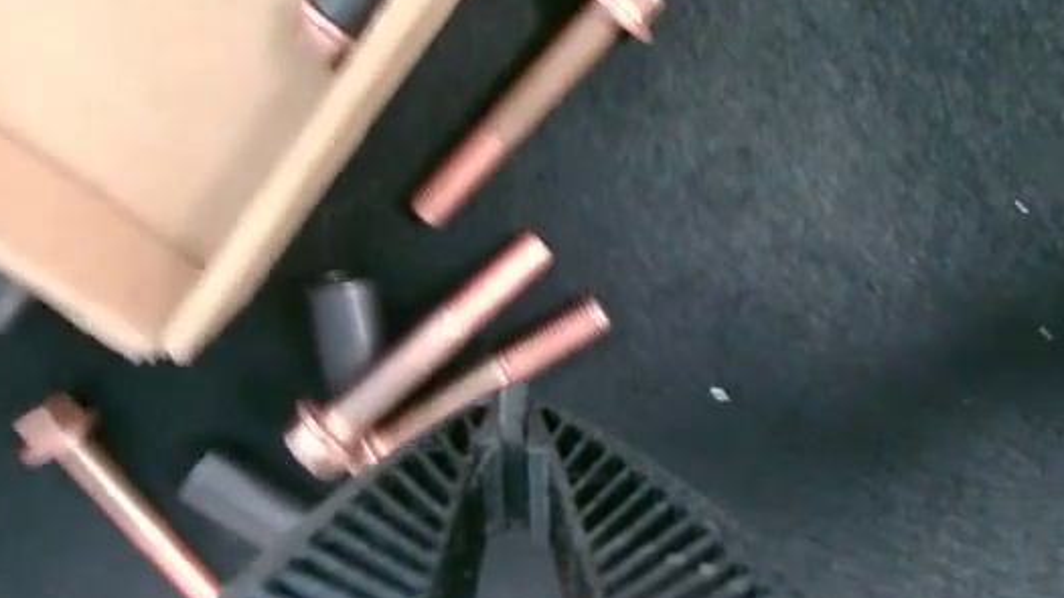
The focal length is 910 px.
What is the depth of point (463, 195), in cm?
20.9
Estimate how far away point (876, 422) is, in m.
0.223
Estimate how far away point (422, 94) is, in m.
0.208
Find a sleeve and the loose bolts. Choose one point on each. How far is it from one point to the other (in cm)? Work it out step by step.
Sleeve: at (349, 329), depth ≈ 21.8 cm
Loose bolts: at (529, 98), depth ≈ 20.2 cm
Offset across the image ≈ 6.8 cm
Depth offset = 21.8 - 20.2 = 1.6 cm
Straight-line distance = √(offset across the image² + depth offset²) = √(6.8² + 1.6²) = 7.0 cm
